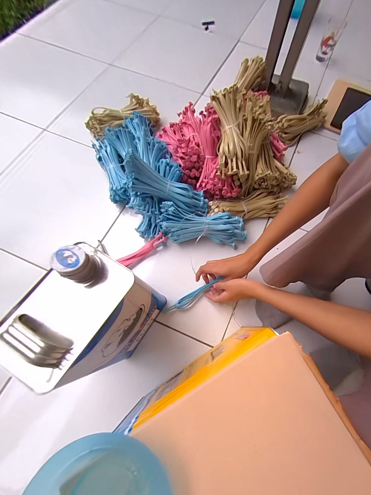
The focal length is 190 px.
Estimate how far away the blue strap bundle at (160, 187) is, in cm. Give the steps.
Opposite edges: (123, 164), (206, 213)
Physical span ~ 24.4 cm
Span in the image = sqrt((206 - 123)**2 + (213 - 164)**2) = 96 px
Distance = focal length * physical span / span in the image = 190 * 24.4 / 96 = 48.3 cm
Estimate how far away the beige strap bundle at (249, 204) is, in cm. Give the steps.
Opposite edges: (208, 208), (287, 201)
Physical span ~ 22.5 cm
Span in the image = sqrt((287 - 208)**2 + (208 - 201)**2) = 79 px
Distance = focal length * physical span / span in the image = 190 * 22.5 / 79 = 54.1 cm
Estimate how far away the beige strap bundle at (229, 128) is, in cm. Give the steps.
Opposite edges: (231, 85), (240, 182)
Physical span ~ 24.1 cm
Span in the image = sqrt((240 - 231)**2 + (182 - 85)**2) = 97 px
Distance = focal length * physical span / span in the image = 190 * 24.1 / 97 = 47.2 cm
